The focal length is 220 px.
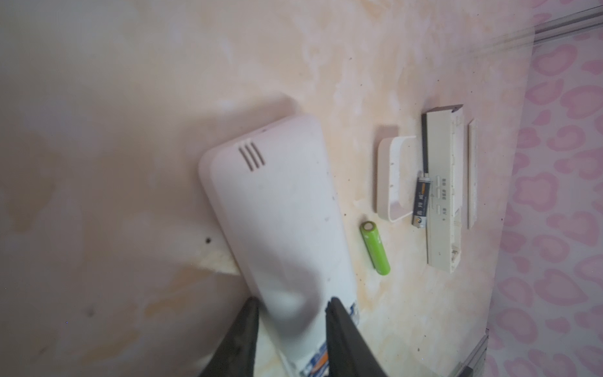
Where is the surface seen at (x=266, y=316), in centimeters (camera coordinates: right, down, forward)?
(-1.6, 5.2, 9.5)

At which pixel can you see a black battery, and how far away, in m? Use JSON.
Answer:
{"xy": [420, 200], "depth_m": 0.199}

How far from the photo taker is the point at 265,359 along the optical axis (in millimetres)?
108

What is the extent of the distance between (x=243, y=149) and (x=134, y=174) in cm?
3.4

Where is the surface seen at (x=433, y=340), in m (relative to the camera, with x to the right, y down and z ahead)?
(0.170, 0.183, 0.291)

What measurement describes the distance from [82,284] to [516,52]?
67.1cm

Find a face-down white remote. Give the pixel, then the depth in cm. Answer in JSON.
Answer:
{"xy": [274, 200], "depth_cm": 7.8}

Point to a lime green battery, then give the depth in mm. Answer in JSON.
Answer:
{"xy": [375, 248], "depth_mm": 151}

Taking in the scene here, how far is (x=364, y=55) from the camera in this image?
13.4 cm

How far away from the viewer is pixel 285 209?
3.22 inches

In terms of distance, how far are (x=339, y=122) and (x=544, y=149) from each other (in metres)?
0.735

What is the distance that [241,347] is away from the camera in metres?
0.067

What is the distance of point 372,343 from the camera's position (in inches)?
7.11

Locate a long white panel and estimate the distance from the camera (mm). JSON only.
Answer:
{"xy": [443, 193], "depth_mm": 202}

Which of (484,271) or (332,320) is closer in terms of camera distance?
(332,320)

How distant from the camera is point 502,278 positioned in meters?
0.595

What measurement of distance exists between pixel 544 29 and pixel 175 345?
3.006ft

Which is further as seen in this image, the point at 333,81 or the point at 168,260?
the point at 333,81

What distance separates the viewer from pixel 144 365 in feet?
0.239

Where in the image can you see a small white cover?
(393, 176)

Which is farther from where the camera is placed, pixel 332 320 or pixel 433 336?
pixel 433 336

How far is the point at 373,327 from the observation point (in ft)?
0.586
